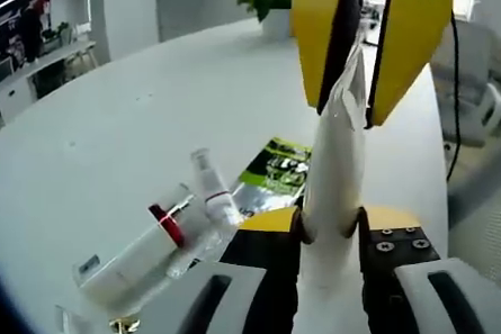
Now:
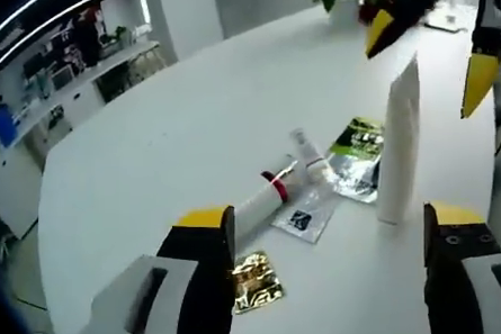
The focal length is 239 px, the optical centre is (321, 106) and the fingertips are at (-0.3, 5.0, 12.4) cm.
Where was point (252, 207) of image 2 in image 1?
[137, 252]
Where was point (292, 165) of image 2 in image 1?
[187, 200]
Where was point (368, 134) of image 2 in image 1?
[288, 160]
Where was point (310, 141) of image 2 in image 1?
[213, 167]
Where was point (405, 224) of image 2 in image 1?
[344, 280]
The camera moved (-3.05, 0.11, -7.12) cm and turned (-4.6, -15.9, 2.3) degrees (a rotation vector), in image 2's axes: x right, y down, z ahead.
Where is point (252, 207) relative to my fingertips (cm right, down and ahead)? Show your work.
In image 1: (137, 252)
Lens distortion: too large to triangulate
Depth by eye ≈ 24.8 cm
Right of the camera ≈ -8.0 cm
Down from the camera ≈ 11.6 cm
Offset = (right, down, depth) − fingertips = (-8.0, 11.6, 24.8) − (-0.3, 5.0, 12.4) = (-7.7, 6.6, 12.4) cm
Between the fingers? no
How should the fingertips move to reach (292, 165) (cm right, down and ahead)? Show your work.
In image 1: (187, 200)
Lens distortion: too large to triangulate
Depth by eye ≈ 29.6 cm
Right of the camera ≈ -3.8 cm
Down from the camera ≈ 7.5 cm
Offset = (right, down, depth) − fingertips = (-3.8, 7.5, 29.6) − (-0.3, 5.0, 12.4) = (-3.5, 2.5, 17.2) cm
Between the fingers? no
